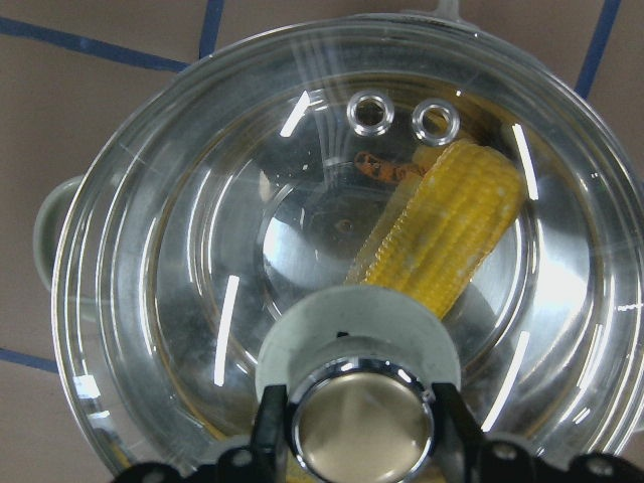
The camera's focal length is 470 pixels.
The knob seen at (363, 428) lies at roughly 12.4 cm from the camera.
The spot at (592, 114) sits 16.6 cm from the camera.
Along the camera's viewing axis, the spot at (249, 207) is 23.4 cm out.
Between the spot at (371, 190) and the spot at (27, 163), the one that lies farther from the camera is the spot at (27, 163).
In camera coordinates, the spot at (46, 38) has a depth of 30.2 cm.
Of the spot at (259, 31) and the spot at (175, 164), the one in front from the camera's view is the spot at (175, 164).
Going straight from the knob seen at (363, 428) to the spot at (46, 38) covers 31.8 cm.
